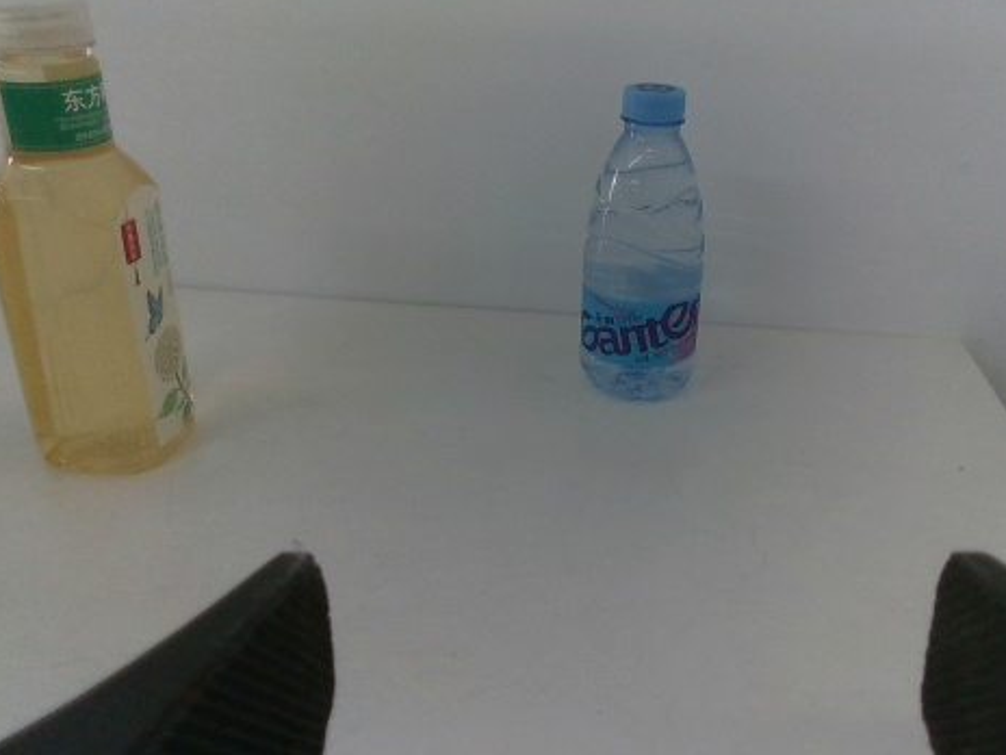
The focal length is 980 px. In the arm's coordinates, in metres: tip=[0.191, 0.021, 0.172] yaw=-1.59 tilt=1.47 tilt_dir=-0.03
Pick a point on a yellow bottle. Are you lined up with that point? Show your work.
Yellow bottle: at (70, 198)
Going straight down, the gripper lands: below the image
Gap right in the image: about -0.208 m
Gap up in the image: about 0.287 m
Image right, in the arm's axes = (cos(yaw), sin(yaw)) = (cos(-1.59), sin(-1.59)) = (-0.019, -1.000)
Image up, in the arm's axes = (-sin(yaw), cos(yaw)) = (1.000, -0.019)
Move = gap right * image right + gap up * image up = -0.208 * (-0.019, -1.000) + 0.287 * (1.000, -0.019) = (0.291, 0.203) m
Target = tip + move = (0.191, 0.021) + (0.291, 0.203) = (0.482, 0.224) m
Length of the move = sqrt(0.291^2 + 0.203^2) = 0.355 m
Lined up (within 0.02 m)? 0.355 >= 0.02, so no
